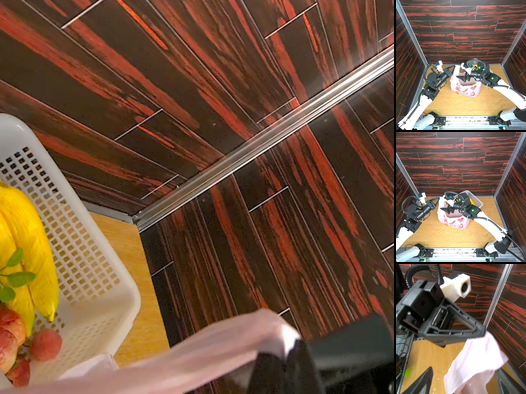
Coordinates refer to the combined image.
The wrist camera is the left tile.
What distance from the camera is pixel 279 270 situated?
81.4cm

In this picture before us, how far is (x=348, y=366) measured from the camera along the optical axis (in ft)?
0.488

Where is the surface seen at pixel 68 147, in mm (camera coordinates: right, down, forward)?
(-216, -88, 726)

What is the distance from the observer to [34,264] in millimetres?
591

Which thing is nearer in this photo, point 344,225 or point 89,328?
point 89,328

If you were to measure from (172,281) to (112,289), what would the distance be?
0.301 meters

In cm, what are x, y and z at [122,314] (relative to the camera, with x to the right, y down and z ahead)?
(-10.1, 16.3, 62.8)

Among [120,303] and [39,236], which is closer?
[39,236]

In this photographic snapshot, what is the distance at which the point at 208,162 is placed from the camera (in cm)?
92.8

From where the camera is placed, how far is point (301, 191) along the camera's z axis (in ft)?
2.721

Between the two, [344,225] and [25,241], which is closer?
[25,241]

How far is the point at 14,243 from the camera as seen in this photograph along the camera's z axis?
23.17 inches

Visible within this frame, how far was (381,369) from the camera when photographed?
177mm

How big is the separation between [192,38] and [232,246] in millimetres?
467

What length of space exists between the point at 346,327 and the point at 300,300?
2.151ft

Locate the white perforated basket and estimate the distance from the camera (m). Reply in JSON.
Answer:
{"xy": [90, 272], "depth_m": 0.666}

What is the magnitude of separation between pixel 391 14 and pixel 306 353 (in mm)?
802

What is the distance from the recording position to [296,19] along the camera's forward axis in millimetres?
612
